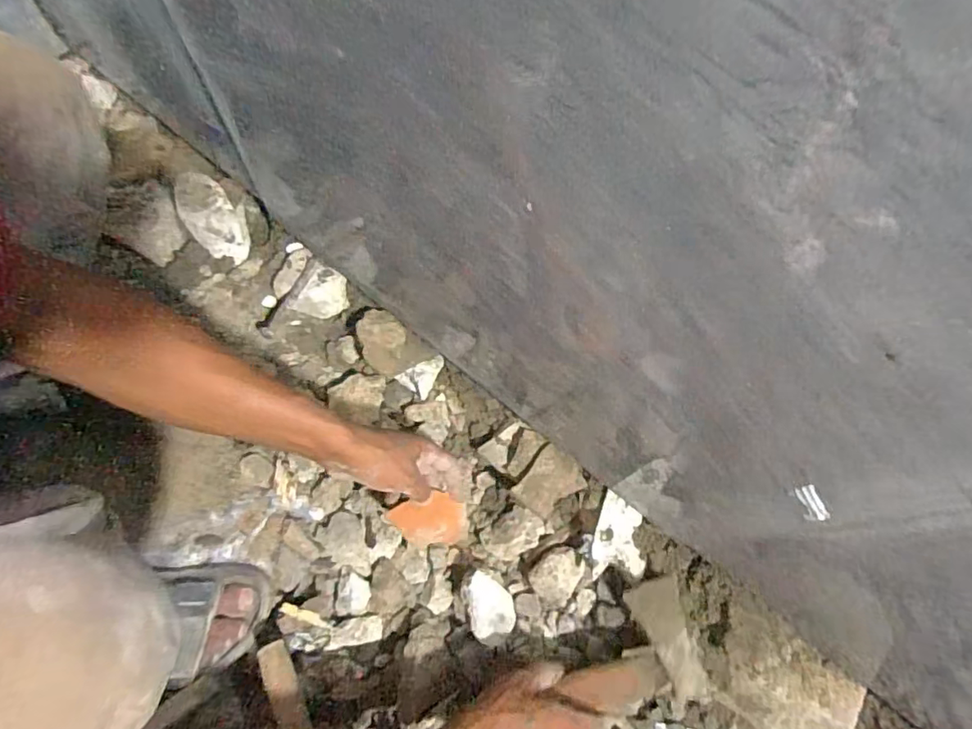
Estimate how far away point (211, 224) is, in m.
0.681
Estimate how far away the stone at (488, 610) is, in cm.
55.4
